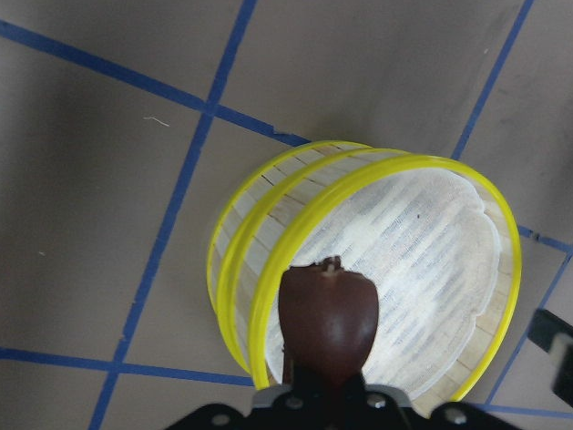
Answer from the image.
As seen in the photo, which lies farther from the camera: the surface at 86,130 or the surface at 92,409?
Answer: The surface at 92,409.
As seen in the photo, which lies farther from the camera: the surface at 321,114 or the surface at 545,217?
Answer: The surface at 545,217.
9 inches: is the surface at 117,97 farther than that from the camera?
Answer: Yep.
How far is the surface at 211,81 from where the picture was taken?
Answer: Around 12.7 inches.
